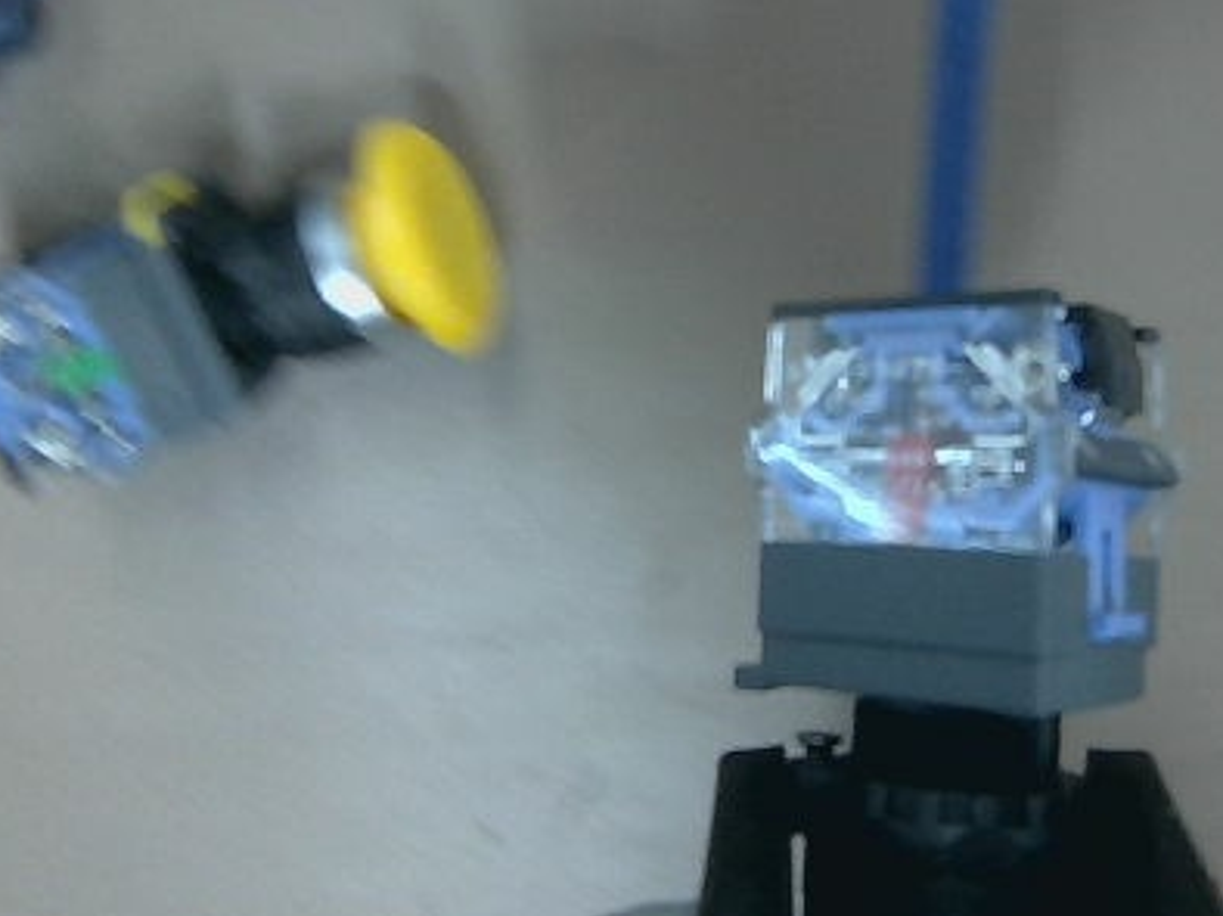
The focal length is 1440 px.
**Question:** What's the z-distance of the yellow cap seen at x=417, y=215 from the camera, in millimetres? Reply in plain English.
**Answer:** Seen from the camera, the yellow cap seen at x=417, y=215 lies at a depth of 245 mm.

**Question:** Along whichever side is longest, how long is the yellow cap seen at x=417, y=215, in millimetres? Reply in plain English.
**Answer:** Lengthwise, the yellow cap seen at x=417, y=215 comes in at around 44 mm.

